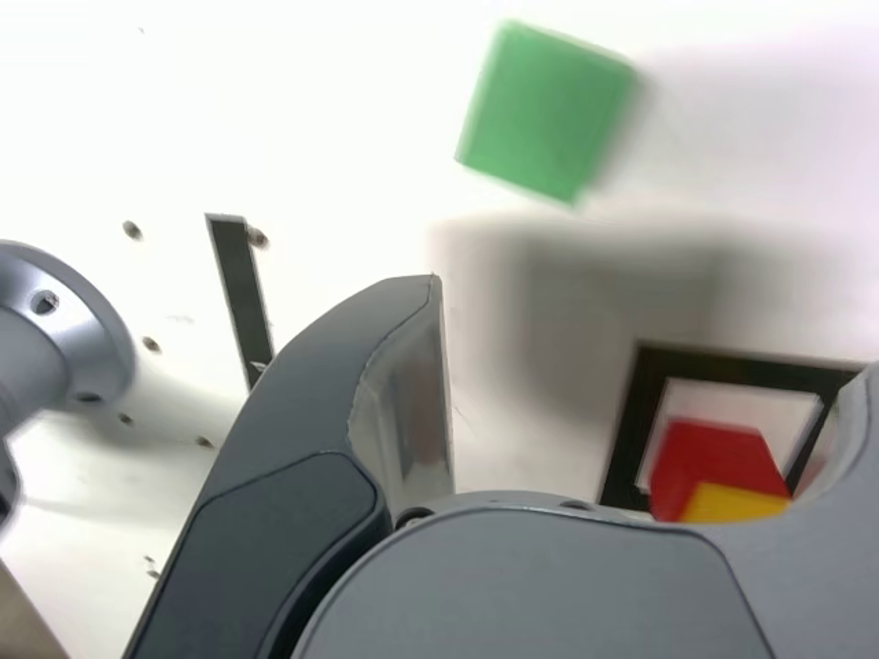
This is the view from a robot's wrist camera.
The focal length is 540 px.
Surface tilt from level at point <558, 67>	5°
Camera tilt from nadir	34°
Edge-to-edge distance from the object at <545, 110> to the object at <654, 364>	8.7 cm
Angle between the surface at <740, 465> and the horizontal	90°
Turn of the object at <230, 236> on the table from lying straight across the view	89°
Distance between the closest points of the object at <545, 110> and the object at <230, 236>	11.3 cm
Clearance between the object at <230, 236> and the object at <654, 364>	17.2 cm
